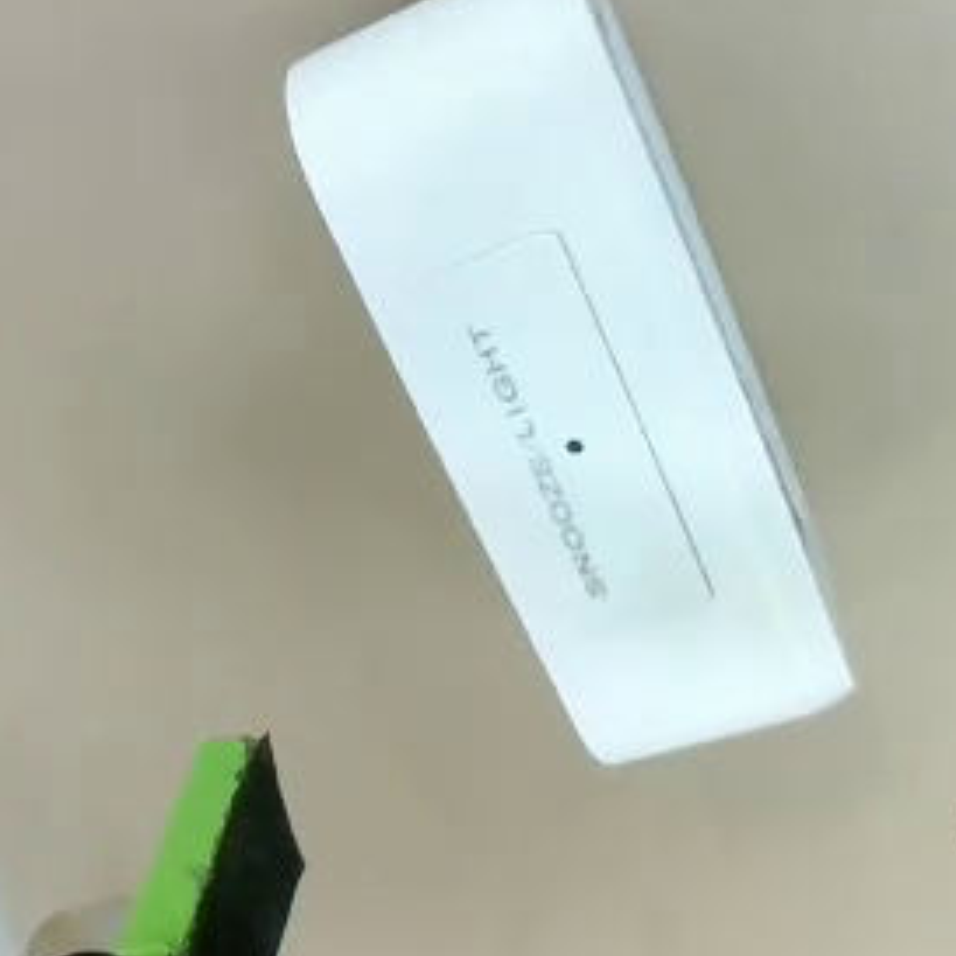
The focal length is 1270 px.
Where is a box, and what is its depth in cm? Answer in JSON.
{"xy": [569, 386], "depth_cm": 18.6}
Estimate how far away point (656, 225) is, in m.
0.178
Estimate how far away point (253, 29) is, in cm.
24.1
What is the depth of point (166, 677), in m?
0.293
